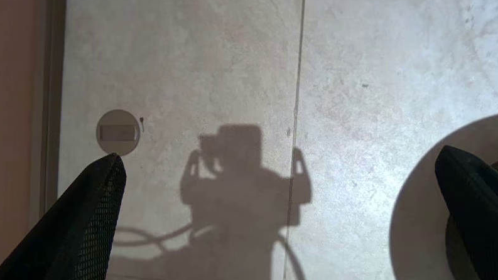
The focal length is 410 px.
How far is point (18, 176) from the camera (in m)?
0.460
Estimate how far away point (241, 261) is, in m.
0.497
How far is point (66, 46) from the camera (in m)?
0.523
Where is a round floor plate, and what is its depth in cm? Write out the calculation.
Location: (118, 132)
Endpoints: (96, 127), (141, 136)
Span in the image = sqrt((141 - 96)^2 + (136 - 127)^2) = 46 px
Physical span ≈ 6.1 cm
Distance = focal length * physical span / span in the image = 410 * 6.1 / 46 = 54.4 cm
